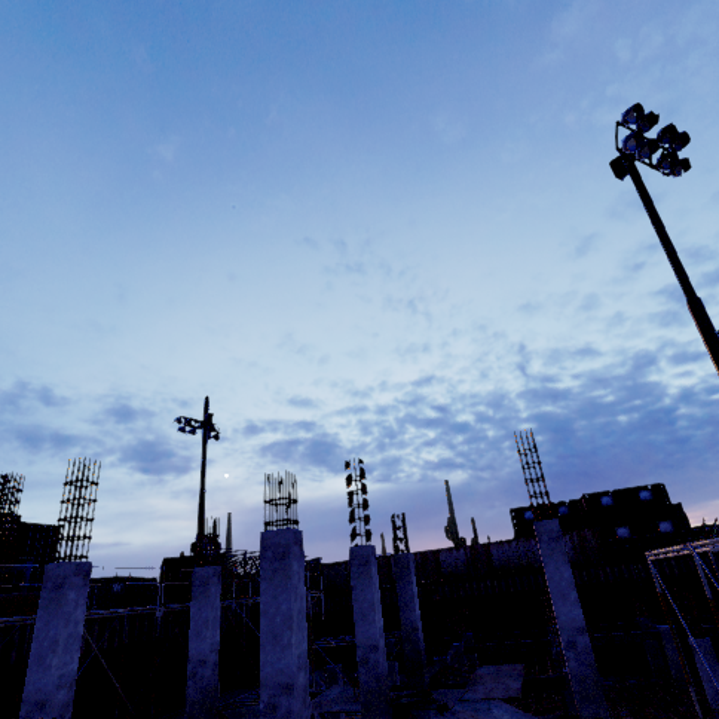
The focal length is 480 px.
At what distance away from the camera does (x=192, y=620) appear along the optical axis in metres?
13.6

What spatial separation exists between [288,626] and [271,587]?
0.71m

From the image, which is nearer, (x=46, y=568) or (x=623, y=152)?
(x=46, y=568)

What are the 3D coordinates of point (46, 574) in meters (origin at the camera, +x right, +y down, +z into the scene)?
(-6.49, 4.51, 9.90)

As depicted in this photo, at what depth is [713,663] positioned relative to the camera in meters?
17.0

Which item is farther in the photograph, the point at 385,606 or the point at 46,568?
the point at 385,606

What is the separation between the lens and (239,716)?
13.9 metres

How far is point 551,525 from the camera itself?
1176 centimetres

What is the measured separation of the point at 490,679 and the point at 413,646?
2.63m

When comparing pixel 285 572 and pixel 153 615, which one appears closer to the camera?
pixel 285 572

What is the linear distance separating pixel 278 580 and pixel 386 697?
5967 millimetres

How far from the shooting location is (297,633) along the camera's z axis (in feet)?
26.5

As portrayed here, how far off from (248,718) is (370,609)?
211 inches

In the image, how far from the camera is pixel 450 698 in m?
12.8

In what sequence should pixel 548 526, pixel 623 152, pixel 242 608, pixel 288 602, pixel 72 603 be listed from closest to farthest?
pixel 288 602
pixel 72 603
pixel 548 526
pixel 623 152
pixel 242 608

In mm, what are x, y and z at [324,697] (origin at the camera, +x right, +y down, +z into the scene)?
(-1124, 11107, 15248)

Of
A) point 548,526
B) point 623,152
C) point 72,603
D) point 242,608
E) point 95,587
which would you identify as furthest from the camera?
point 95,587

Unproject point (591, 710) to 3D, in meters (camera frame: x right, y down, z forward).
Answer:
(5.08, 7.69, 10.04)

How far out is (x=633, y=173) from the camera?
14.5m

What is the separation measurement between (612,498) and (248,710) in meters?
32.9

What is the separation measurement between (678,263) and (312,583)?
3249 cm

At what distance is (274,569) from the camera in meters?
8.44

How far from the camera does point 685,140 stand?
1475 centimetres
